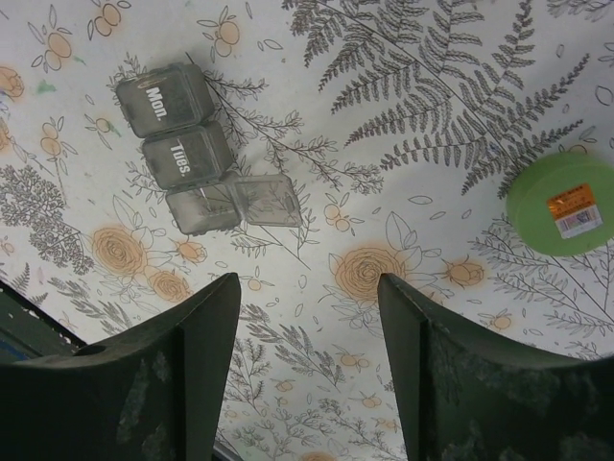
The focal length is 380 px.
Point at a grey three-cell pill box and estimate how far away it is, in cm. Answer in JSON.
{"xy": [167, 98], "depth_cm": 17.7}
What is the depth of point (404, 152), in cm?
19.4
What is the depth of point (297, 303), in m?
0.255
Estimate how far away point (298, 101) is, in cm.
19.1
